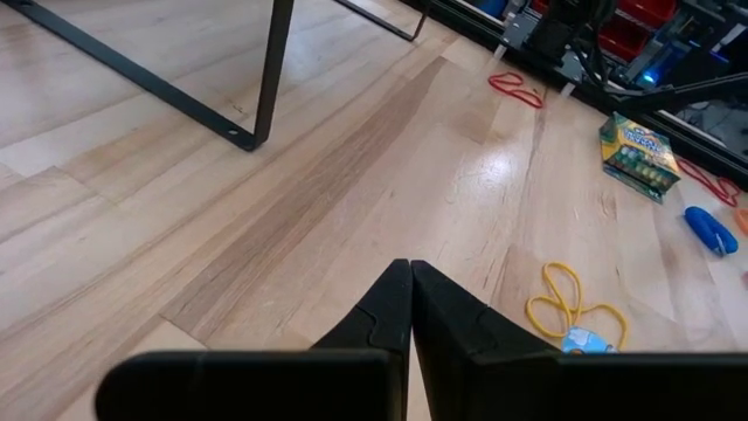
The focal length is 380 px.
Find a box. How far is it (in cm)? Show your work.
Position in the image: (639, 163)
Endpoints: (600, 133), (678, 180)
Size in the image = sqrt((678 - 600)^2 + (180 - 133)^2) = 91 px
True size: about 9.8 cm
Distance from the camera = focal length * true size / size in the image = 380 * 9.8 / 91 = 40.9 cm
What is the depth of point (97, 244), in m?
0.16
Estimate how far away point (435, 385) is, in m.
0.08
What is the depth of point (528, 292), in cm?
23.7
